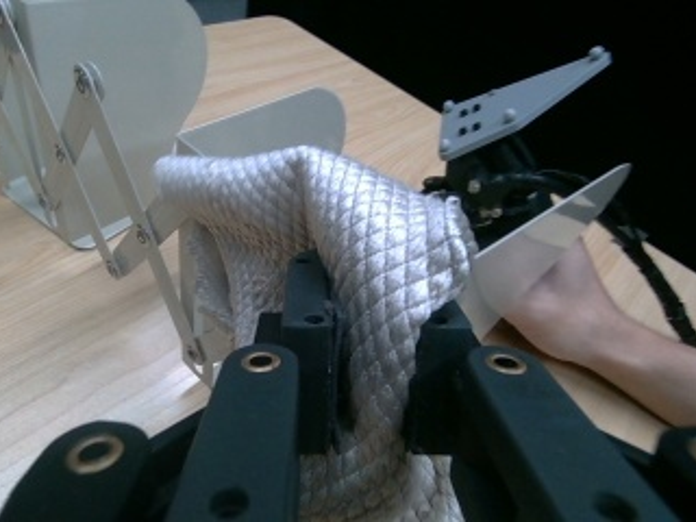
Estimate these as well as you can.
Of the two, the spot at pixel (322, 72) and the spot at pixel (48, 392), the farther is the spot at pixel (322, 72).
From the lens, the spot at pixel (138, 327) is about 26.4 cm away.
The spot at pixel (90, 340) has a depth from the camera of 25.0 cm.
The spot at pixel (444, 142) is at a depth of 25.4 cm.
